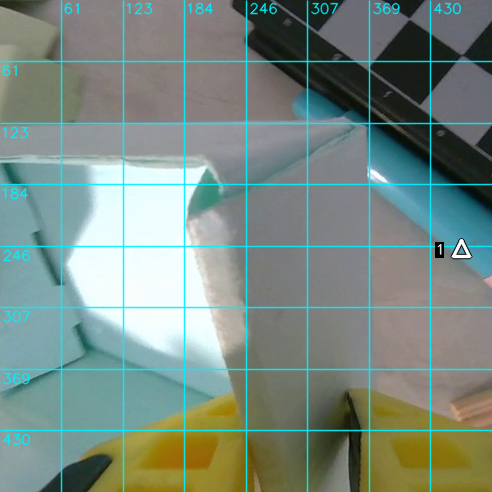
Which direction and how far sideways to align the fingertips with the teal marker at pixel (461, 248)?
9.5 cm to the right
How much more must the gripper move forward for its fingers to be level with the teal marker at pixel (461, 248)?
15.4 cm
